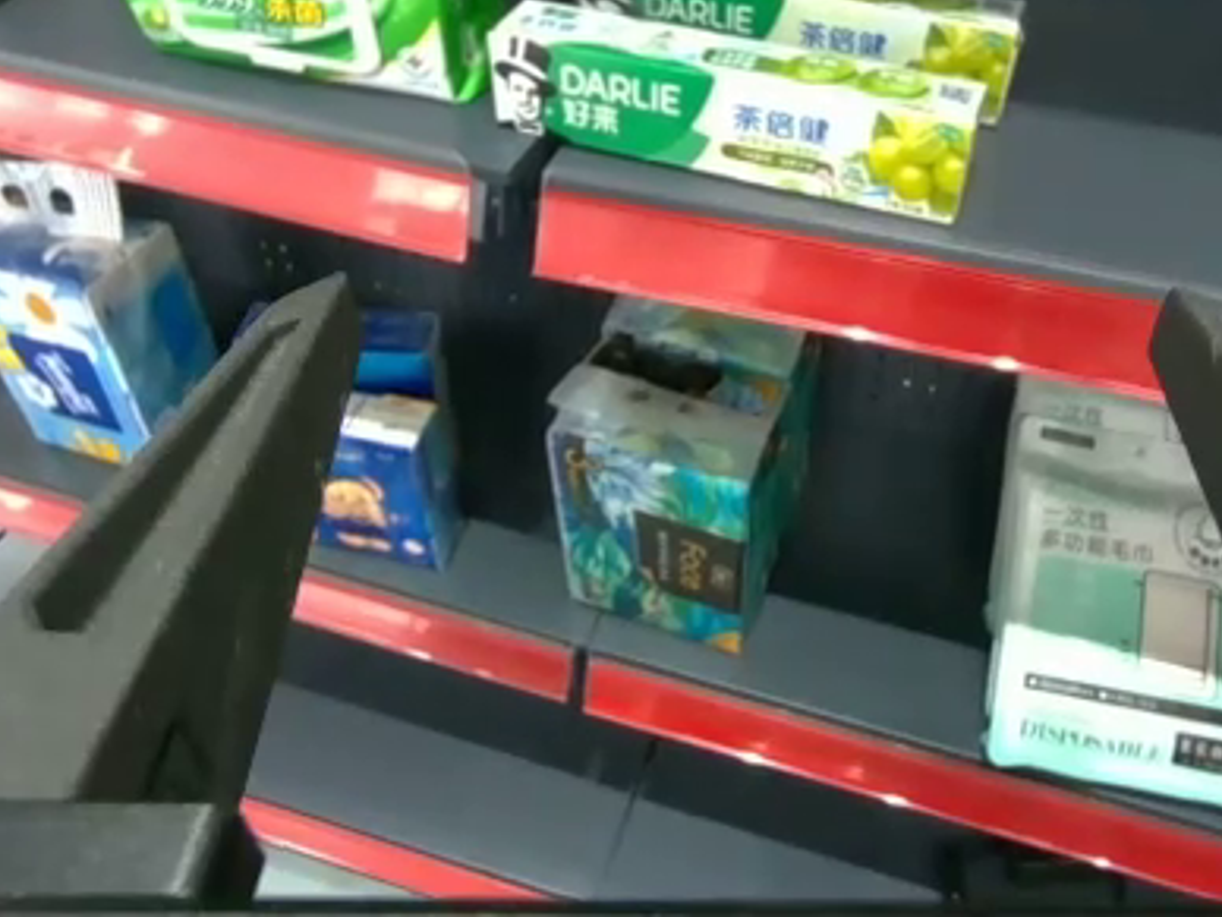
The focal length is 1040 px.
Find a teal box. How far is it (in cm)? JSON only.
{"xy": [80, 304], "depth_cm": 67.7}
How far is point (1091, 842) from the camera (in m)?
0.65
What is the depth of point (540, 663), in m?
0.71
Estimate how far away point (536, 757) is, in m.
0.97
